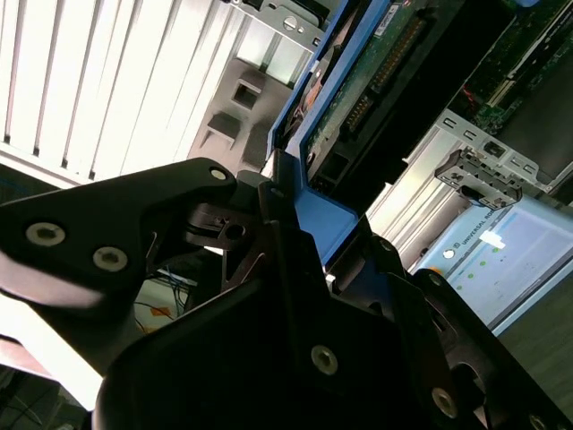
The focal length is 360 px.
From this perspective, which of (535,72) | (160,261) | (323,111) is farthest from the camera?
(535,72)

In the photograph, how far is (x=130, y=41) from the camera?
42.3 cm

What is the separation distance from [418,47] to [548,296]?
6.949ft

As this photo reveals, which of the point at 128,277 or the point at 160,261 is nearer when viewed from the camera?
the point at 128,277

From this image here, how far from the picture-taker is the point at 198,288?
1.39 meters

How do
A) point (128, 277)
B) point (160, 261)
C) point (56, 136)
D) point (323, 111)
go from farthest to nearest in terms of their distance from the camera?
1. point (56, 136)
2. point (323, 111)
3. point (160, 261)
4. point (128, 277)

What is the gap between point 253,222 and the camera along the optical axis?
0.11m

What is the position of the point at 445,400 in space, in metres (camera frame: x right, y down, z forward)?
(0.032, 0.037, 0.070)

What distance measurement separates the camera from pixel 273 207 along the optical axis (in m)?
0.11

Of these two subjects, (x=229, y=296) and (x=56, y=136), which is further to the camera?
(x=56, y=136)

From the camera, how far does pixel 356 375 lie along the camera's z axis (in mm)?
69

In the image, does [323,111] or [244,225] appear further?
[323,111]

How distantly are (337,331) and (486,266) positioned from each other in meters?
0.56

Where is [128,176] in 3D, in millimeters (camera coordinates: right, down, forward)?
(-40, -9, 90)

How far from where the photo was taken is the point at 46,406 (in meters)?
1.97

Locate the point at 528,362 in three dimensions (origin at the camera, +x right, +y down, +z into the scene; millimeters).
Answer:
(1375, 845, 1981)

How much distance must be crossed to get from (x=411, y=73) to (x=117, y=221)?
94mm

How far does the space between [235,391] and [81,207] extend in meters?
0.05

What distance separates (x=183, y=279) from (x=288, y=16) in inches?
49.55

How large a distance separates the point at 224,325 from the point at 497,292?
0.63 metres

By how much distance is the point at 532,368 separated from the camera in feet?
6.59

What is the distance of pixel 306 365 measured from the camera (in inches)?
2.50

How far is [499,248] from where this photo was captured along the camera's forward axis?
0.53 meters
